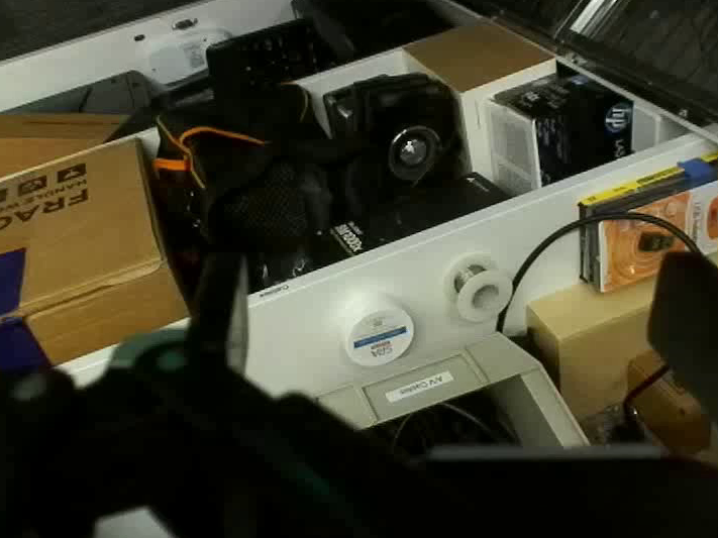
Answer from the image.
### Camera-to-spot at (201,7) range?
124.7 centimetres

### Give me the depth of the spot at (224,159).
79.5 centimetres

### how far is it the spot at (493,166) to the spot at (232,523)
79.3 centimetres

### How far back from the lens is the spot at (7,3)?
122.9 centimetres

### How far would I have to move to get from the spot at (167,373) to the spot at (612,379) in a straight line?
67.3 centimetres

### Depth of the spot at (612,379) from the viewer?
72.0 centimetres

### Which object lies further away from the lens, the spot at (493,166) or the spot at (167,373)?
the spot at (493,166)

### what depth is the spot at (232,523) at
9.9 centimetres

